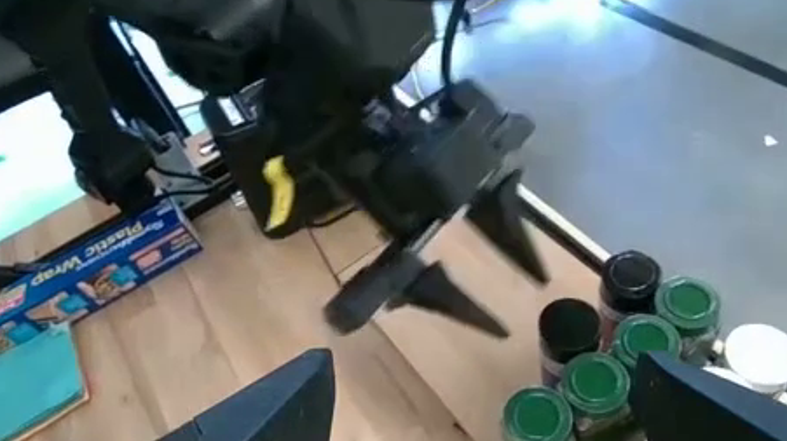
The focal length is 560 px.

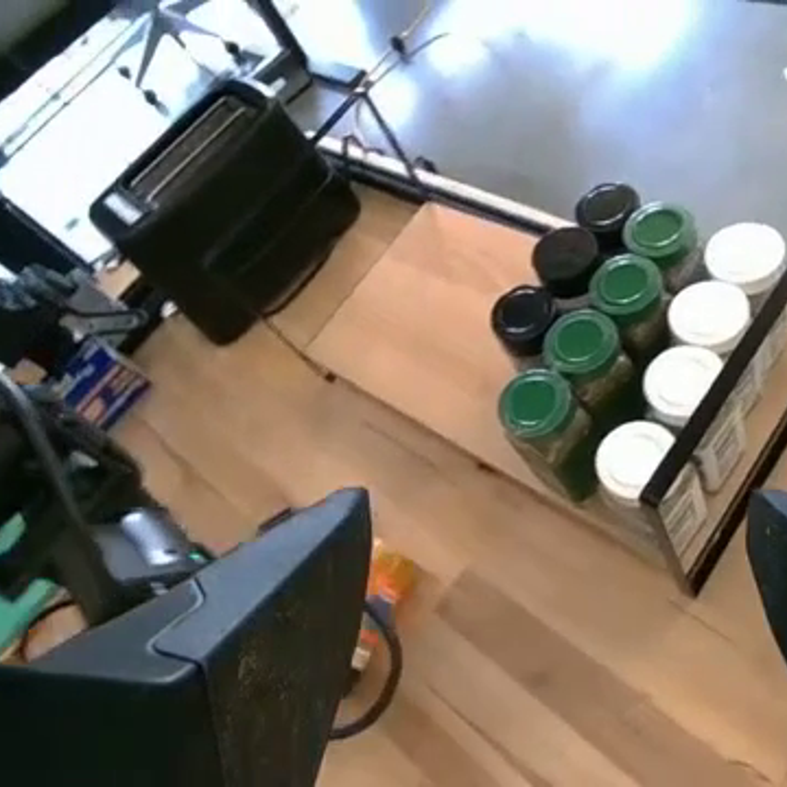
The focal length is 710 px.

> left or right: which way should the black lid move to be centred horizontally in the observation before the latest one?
Left.
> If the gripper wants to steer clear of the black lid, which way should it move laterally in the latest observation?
Left.
